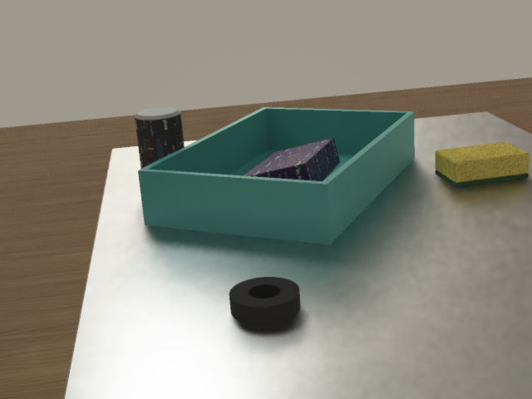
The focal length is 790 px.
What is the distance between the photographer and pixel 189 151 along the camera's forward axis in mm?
1117

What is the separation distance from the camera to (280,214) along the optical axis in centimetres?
95.1

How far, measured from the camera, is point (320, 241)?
940mm

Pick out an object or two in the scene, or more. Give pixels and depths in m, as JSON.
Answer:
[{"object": "sponge", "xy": [481, 164], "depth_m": 1.102}]

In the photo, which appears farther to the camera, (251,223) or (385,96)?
(385,96)

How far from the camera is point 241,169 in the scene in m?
1.251

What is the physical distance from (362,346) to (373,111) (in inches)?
24.36

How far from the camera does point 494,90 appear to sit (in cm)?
569.7

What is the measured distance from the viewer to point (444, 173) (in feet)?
3.728

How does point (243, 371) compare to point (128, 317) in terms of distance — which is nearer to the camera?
point (243, 371)

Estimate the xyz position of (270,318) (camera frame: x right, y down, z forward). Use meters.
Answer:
(0.004, 0.113, 0.753)

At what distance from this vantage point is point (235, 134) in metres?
1.241

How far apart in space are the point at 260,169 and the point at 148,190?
5.83 inches

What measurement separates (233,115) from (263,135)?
4.198m

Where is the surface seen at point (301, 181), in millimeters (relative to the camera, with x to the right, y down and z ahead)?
(41, -21, 929)

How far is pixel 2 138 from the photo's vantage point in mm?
5301

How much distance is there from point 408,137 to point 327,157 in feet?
0.610
